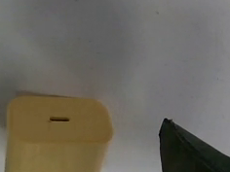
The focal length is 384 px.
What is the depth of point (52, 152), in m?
0.148
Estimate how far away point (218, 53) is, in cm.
15.6
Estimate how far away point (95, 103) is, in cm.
16.5
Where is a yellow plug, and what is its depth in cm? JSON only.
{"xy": [57, 151], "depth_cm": 14.9}
